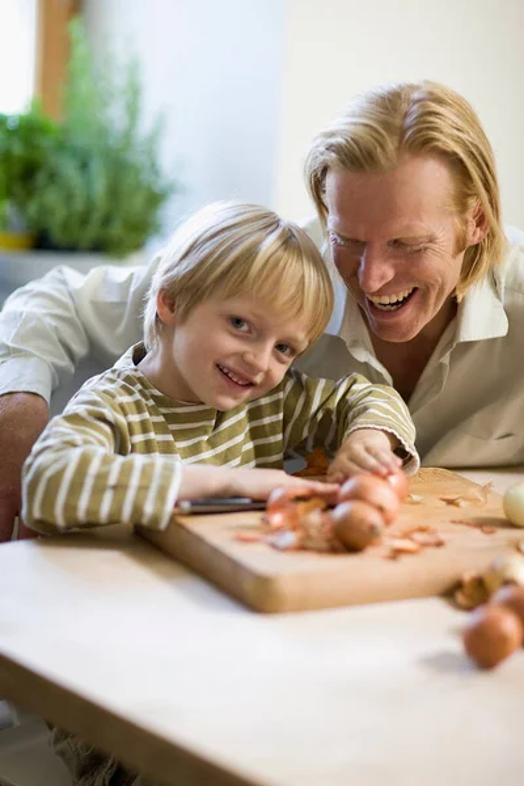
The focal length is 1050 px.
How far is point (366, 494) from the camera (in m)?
1.120
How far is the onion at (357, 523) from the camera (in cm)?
105.1
